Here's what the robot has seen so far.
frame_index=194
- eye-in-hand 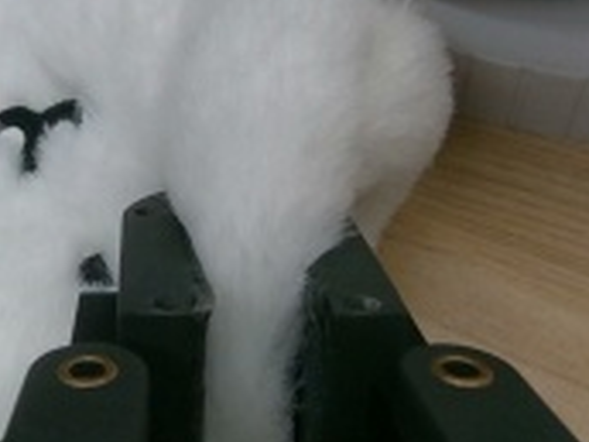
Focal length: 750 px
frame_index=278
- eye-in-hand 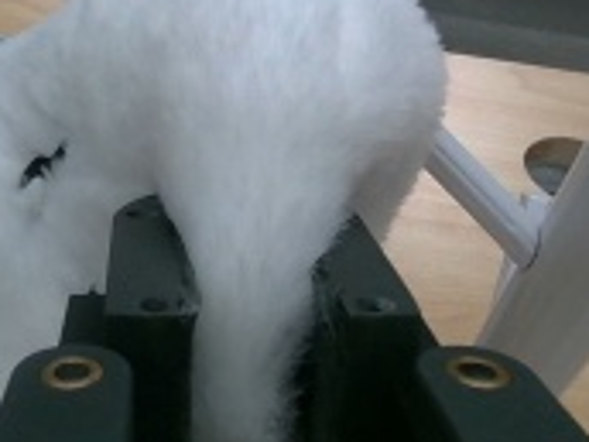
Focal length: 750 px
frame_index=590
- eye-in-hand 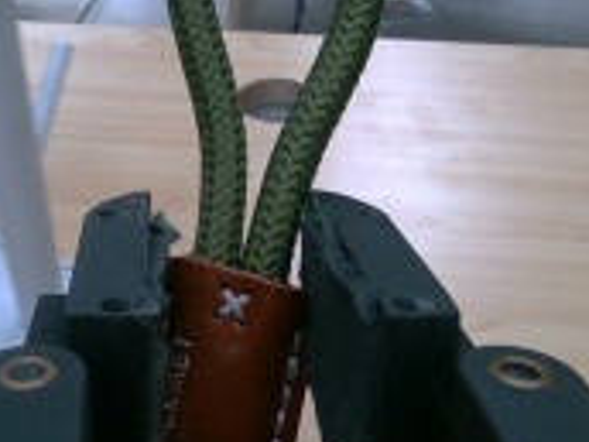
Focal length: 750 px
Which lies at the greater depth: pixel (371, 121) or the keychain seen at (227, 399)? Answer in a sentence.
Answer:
My answer is pixel (371, 121).
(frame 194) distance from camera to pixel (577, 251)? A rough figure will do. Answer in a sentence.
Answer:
I'd estimate 131 mm.
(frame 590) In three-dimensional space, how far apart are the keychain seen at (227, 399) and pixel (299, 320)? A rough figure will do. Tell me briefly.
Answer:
Straight line: 13 mm.
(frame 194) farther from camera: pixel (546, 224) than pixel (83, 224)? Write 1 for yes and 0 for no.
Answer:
1
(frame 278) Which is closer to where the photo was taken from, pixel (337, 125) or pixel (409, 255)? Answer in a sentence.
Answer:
Pixel (337, 125) is closer to the camera.
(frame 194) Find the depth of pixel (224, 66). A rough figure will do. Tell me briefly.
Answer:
Maybe 89 mm.
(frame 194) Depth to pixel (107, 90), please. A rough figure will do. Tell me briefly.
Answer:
101 mm from the camera.
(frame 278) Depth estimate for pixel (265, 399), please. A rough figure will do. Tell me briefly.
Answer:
87 mm.
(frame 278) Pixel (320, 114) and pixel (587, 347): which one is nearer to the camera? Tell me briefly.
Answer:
Should be pixel (320, 114).
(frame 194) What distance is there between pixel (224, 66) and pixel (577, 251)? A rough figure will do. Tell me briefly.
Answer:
~72 mm
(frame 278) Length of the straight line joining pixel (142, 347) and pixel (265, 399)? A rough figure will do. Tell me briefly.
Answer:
Straight line: 18 mm.
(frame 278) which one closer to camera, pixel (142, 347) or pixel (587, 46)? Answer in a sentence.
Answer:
The nearer one is pixel (142, 347).
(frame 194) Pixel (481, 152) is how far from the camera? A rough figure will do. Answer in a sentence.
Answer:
Pixel (481, 152) sits about 143 mm away.
